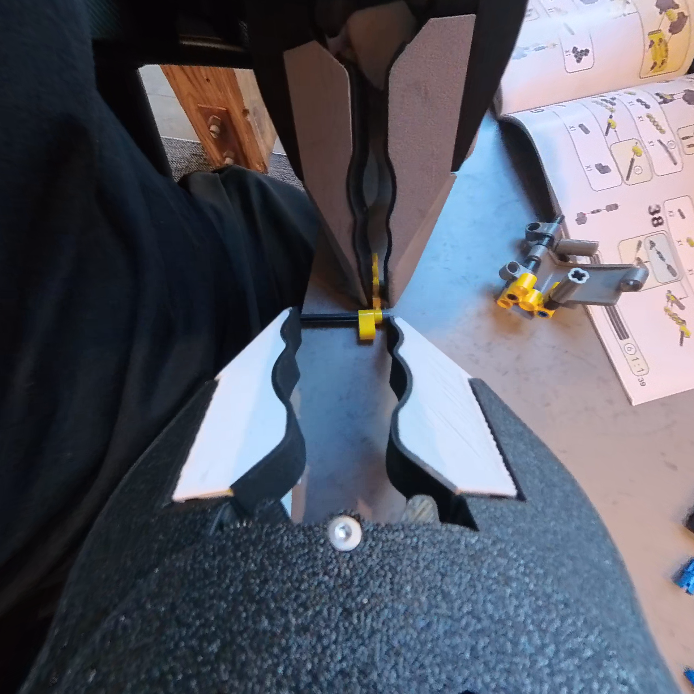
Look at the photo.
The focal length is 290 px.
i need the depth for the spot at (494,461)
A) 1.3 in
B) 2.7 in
B)
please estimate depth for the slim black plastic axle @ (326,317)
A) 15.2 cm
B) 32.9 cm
A)
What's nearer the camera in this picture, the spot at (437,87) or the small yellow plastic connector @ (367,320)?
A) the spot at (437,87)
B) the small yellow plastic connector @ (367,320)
A)
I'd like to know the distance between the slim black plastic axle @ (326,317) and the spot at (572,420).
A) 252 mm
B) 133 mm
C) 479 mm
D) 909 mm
B)
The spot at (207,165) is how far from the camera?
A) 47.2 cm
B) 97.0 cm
B)
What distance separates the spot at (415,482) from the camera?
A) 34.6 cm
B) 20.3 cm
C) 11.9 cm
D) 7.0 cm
D)
